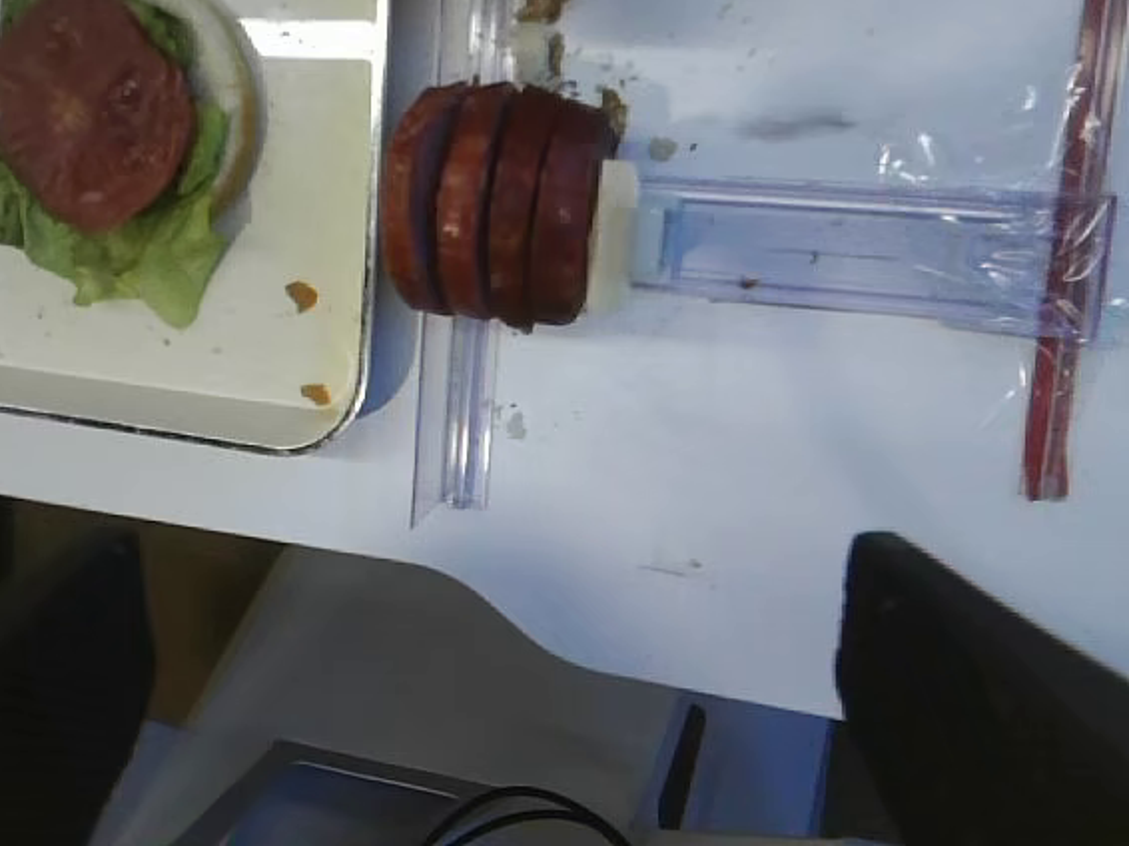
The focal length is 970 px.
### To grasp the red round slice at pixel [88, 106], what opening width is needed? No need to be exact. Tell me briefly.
Around 2 in, I'd say.

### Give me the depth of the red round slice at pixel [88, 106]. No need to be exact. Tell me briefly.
Maybe 12 in.

